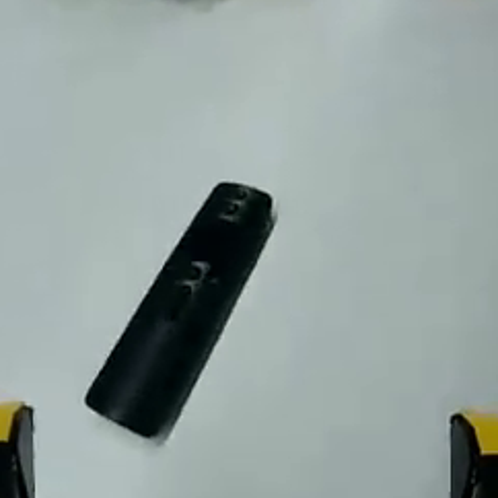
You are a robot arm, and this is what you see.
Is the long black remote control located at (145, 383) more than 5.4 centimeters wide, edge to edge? Nope
